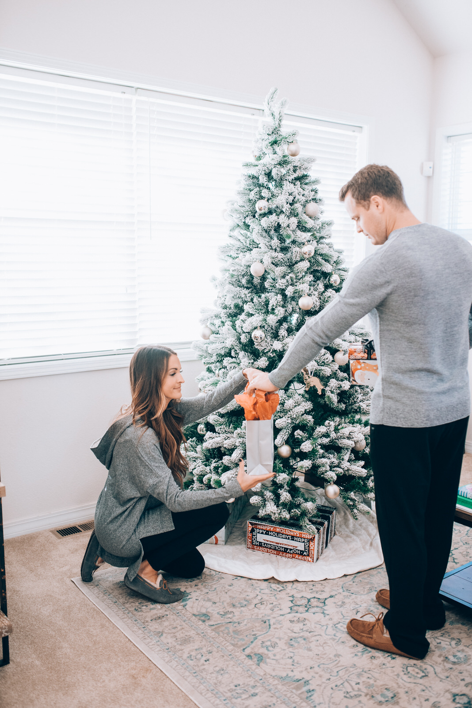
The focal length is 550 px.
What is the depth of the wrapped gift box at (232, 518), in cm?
279.7
